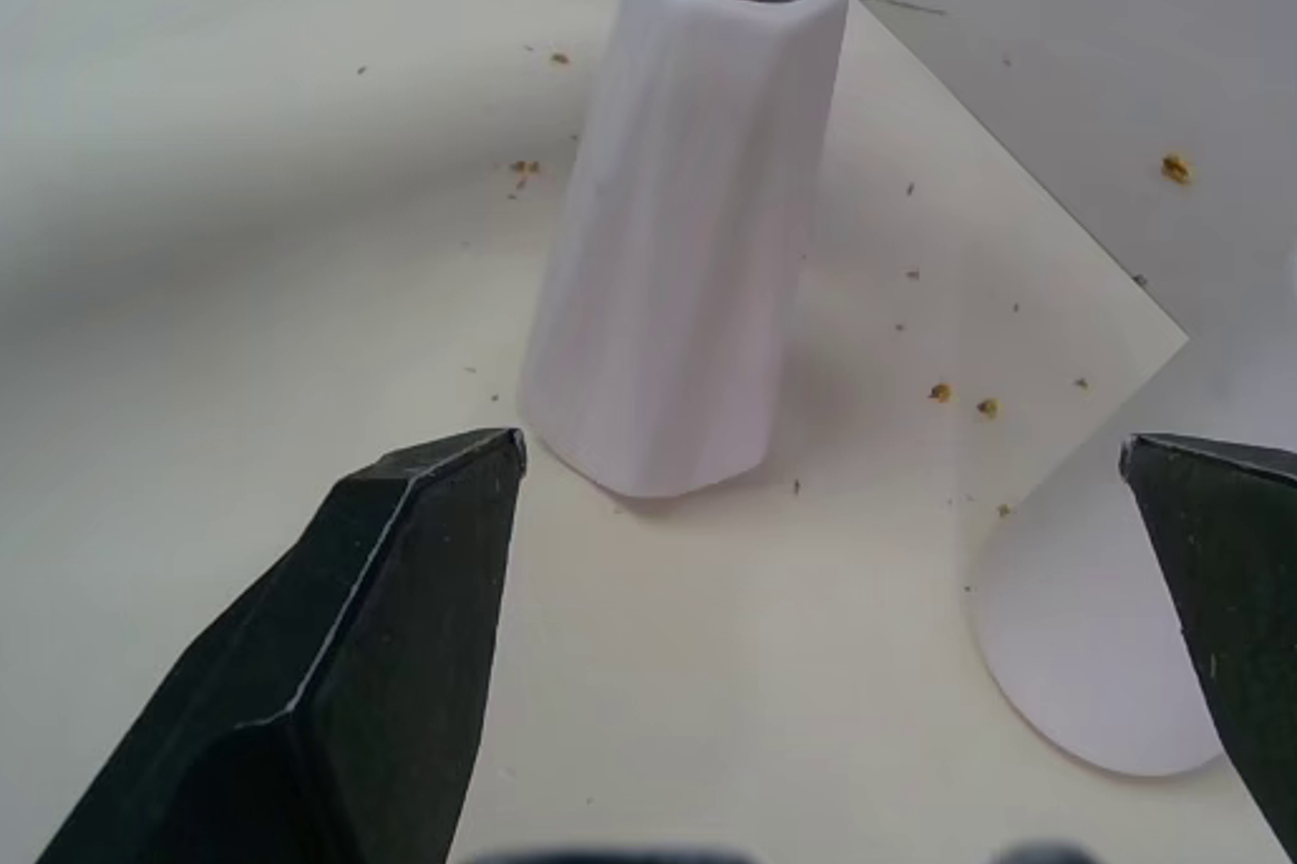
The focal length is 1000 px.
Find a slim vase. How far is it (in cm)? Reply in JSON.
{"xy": [686, 238], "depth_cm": 21.8}
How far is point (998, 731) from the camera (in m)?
0.262
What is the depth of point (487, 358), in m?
0.297
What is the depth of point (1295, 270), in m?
0.190
